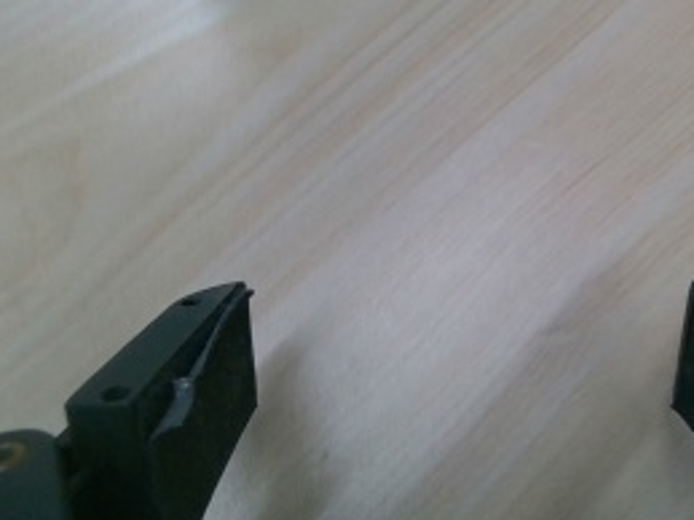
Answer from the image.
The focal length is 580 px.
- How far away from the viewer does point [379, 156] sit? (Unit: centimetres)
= 14
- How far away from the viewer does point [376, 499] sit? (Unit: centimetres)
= 11
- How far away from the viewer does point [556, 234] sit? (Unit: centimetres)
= 13
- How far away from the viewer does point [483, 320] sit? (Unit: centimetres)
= 12
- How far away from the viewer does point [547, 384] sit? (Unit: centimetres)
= 11
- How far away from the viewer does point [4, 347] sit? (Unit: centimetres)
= 13
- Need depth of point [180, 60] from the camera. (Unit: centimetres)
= 15
